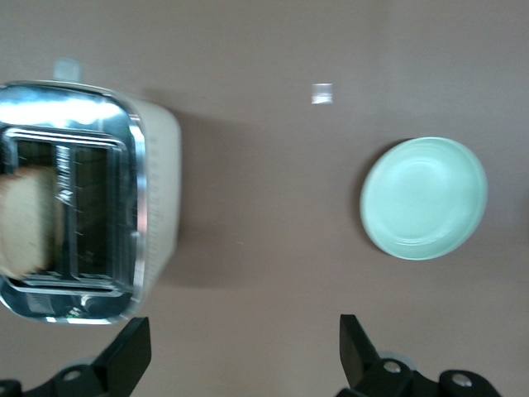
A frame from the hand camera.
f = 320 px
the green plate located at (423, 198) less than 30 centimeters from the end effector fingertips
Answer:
no
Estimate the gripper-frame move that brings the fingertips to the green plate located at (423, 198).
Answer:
26.5 centimeters right, 3.6 centimeters up, 36.1 centimeters forward
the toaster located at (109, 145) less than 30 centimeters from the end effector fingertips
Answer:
yes
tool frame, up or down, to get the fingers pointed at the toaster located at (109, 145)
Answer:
up
